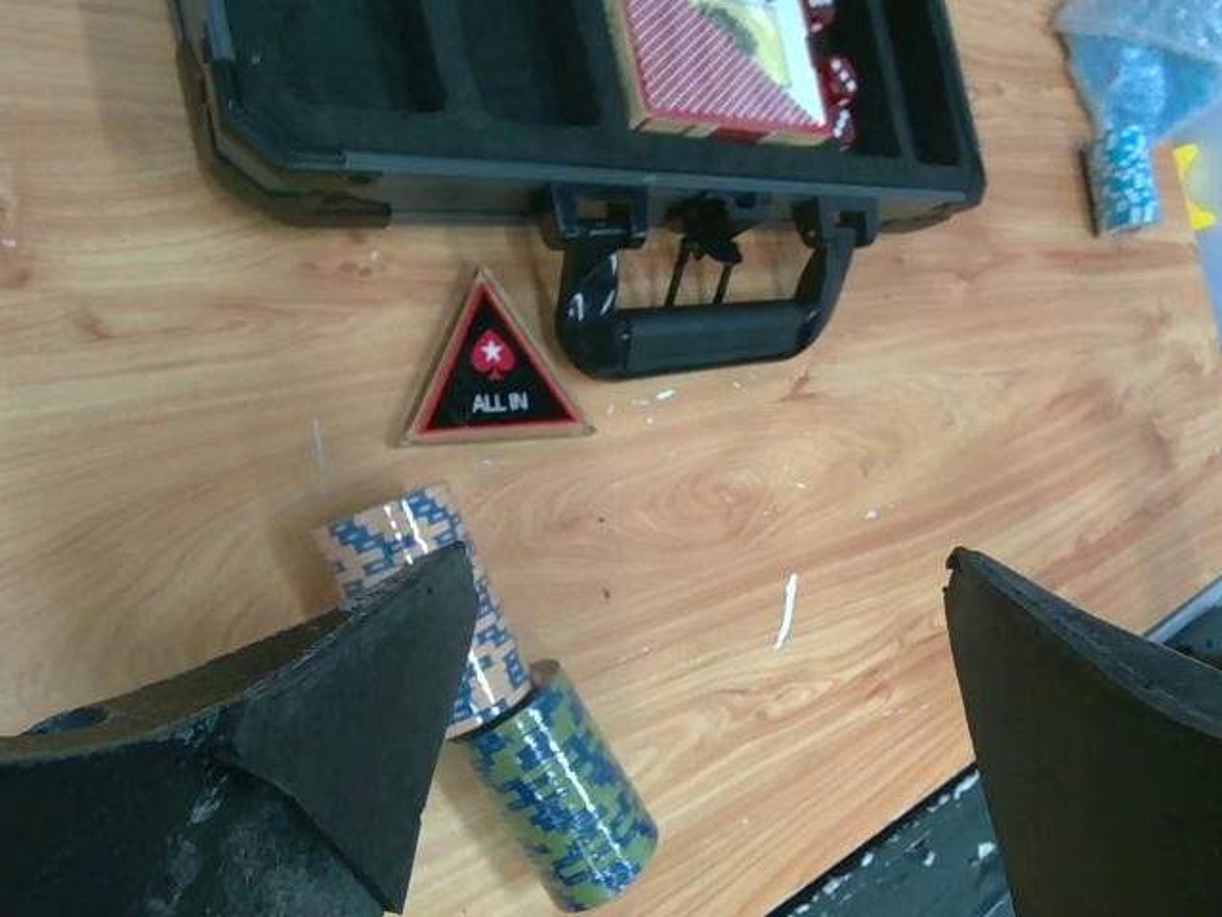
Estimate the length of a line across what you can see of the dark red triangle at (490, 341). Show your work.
Physical span ≈ 5.8 cm
Opposite edges: (486, 269), (497, 437)
Apparent span = sqrt((497 - 486)^2 + (437 - 269)^2) = 168 px
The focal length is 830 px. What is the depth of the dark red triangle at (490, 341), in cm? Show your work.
Distance from the camera = focal length * physical span / apparent span = 830 * 5.8 / 168 = 28.7 cm
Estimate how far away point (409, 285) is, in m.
0.275
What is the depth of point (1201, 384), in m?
0.659
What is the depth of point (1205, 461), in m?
0.645
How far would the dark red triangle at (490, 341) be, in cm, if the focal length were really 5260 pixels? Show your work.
Distance from the camera = focal length * physical span / apparent span = 5260 * 5.8 / 168 = 181.6 cm
